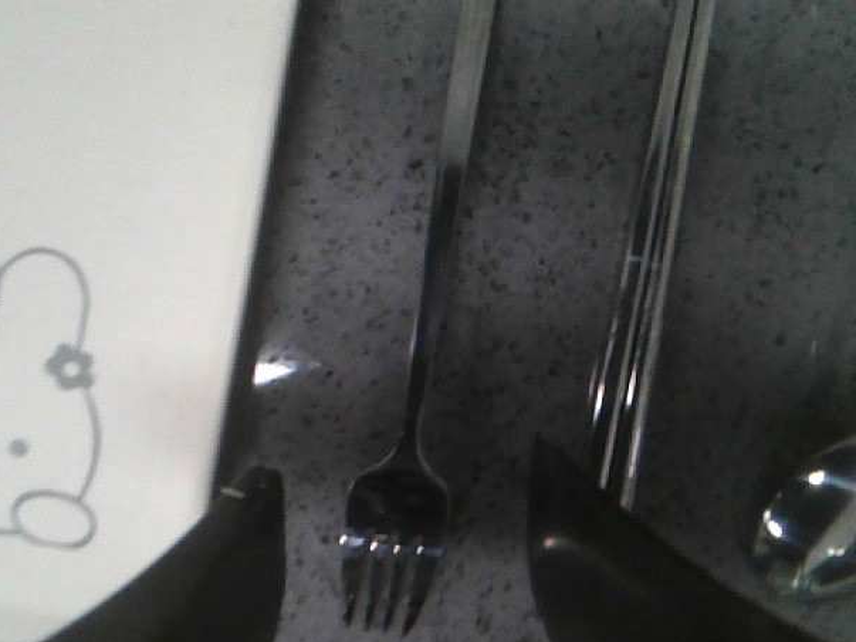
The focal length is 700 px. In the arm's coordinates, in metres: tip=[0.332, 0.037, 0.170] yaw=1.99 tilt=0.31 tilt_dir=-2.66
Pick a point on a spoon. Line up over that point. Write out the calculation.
Spoon: pixel (804, 553)
Going straight down, the gripper lands at: (417, 441)
Gap right in the image ≈ 0.095 m
Gap up in the image ≈ -0.030 m
Image right, in the arm's axes = (cos(yaw), sin(yaw)) = (cos(1.99), sin(1.99)) = (-0.407, 0.913)
Image up, in the arm's axes = (-sin(yaw), cos(yaw)) = (-0.913, -0.407)
Move = gap right × image right + gap up × image up = 0.095 × (-0.407, 0.913) + (-0.030) × (-0.913, -0.407) = (-0.011, 0.099) m
Target = tip + move = (0.332, 0.037) + (-0.011, 0.099) = (0.321, 0.136) m
Length of the move = √((-0.011)² + 0.099²) = 0.100 m
Already lined up (within 0.02 m)? 0.100 ≥ 0.02, so no
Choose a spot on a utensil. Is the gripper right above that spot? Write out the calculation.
Utensil: pixel (396, 512)
Going straight down, the gripper lands at: (417, 441)
Gap right in the image ≈ -0.005 m
Gap up in the image ≈ -0.017 m
Image right, in the arm's axes = (cos(yaw), sin(yaw)) = (cos(1.99), sin(1.99)) = (-0.407, 0.913)
Image up, in the arm's axes = (-sin(yaw), cos(yaw)) = (-0.913, -0.407)
Move = gap right × image right + gap up × image up = -0.005 × (-0.407, 0.913) + (-0.017) × (-0.913, -0.407) = (0.018, 0.002) m
Target = tip + move = (0.332, 0.037) + (0.018, 0.002) = (0.350, 0.039) m
Length of the move = √(0.018² + 0.002²) = 0.018 m
Lined up (within 0.02 m)? 0.018 < 0.02, so yes
